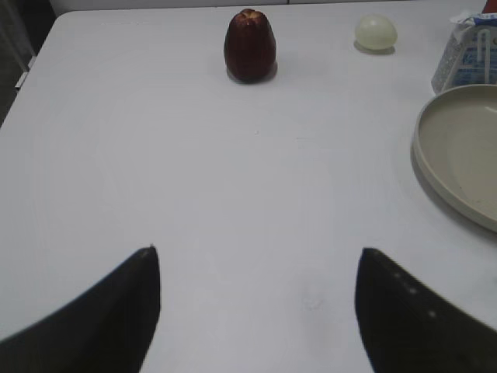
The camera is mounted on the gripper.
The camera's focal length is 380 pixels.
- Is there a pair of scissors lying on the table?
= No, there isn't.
- For this image, determine the depth of the dark red fruit at pixel (251, 46). [centimetres] No need to be exact. Digits only.
= 48
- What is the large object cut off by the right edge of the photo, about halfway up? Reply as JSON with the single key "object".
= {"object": "beige plate or shallow bowl"}
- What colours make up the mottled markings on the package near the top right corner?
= The package has mottled blue and white markings.
